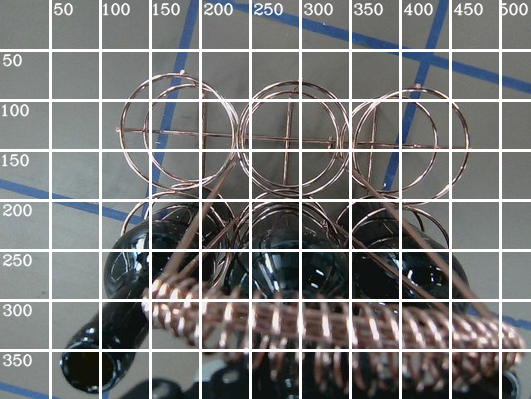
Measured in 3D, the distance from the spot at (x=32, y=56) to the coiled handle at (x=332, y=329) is 43 cm.
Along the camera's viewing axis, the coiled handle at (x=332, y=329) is 9 cm out.
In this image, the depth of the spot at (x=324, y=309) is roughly 9 cm.
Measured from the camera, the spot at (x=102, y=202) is 41 cm away.
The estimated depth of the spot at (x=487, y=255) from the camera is 41 cm.
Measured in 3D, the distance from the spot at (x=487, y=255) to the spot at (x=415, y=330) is 38 cm.
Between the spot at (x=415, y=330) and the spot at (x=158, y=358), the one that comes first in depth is the spot at (x=415, y=330).
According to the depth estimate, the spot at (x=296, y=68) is 39 cm from the camera.
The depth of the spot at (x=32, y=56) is 39 cm.
